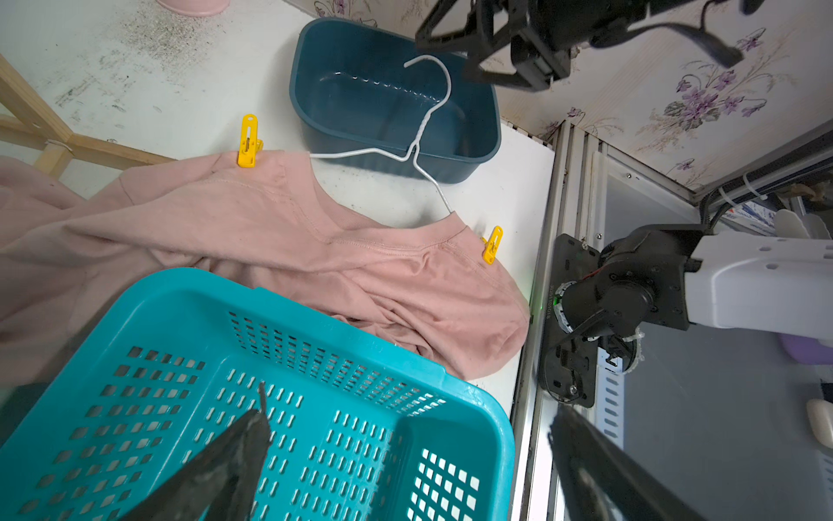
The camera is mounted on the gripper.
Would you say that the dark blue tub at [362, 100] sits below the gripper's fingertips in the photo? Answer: nope
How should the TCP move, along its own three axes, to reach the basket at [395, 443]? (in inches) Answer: 0.6 in to the left, then 7.1 in down, then 4.2 in forward
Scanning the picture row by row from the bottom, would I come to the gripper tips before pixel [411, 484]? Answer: nope
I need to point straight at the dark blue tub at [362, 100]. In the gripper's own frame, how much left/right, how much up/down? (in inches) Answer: 2.6 in to the left, then 3.4 in up
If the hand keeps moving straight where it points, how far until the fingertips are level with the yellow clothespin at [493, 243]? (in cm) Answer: 25.0 cm
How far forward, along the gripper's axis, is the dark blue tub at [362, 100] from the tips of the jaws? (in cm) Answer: 38.2 cm
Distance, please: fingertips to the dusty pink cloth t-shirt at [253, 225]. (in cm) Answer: 18.9 cm
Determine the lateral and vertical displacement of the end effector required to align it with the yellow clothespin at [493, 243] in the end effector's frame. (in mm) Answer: 96 mm to the right, then 53 mm down
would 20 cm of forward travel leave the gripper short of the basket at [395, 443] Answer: nope
